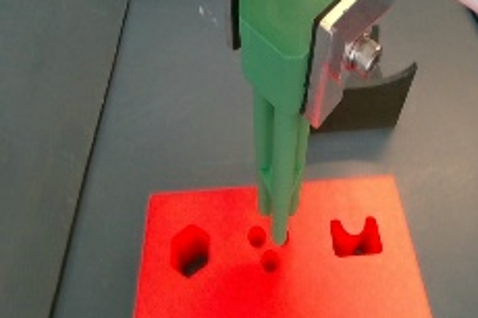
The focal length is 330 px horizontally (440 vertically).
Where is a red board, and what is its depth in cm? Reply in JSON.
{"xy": [343, 298], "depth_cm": 25.4}
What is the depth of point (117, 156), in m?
0.38
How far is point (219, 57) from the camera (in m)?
0.46
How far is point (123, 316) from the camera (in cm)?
29.7
